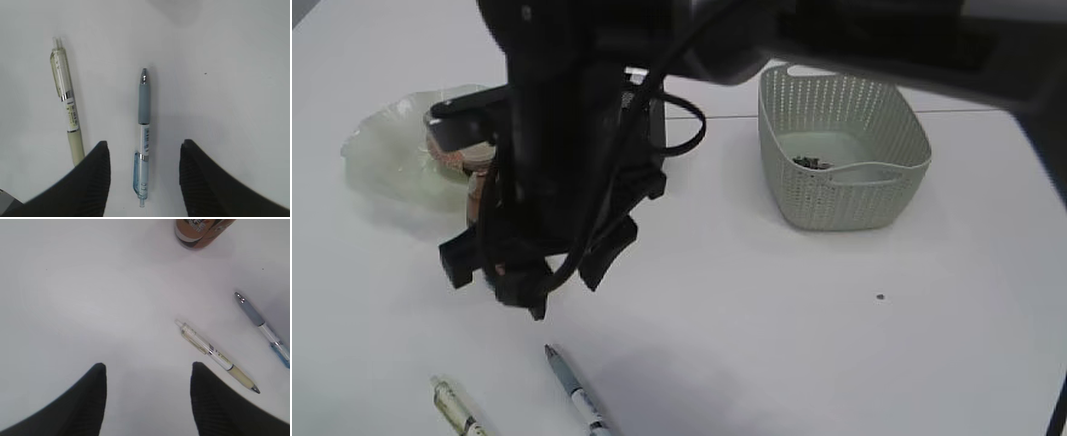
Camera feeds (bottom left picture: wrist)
How far does the yellow pen at (217, 360) sit to either side of the jaws, in inches? Just the number. Use signs: + is left. -3.6
Is the blue pen at (265, 328) to your left, gripper-wise? no
Figure out the distance from the fingertips to the coffee bottle at (201, 230). Report lengths in inches. Just the number. 7.6
I want to know how far the blue pen at (265, 328) is from the camera. Report lengths in inches. Just the number. 12.0
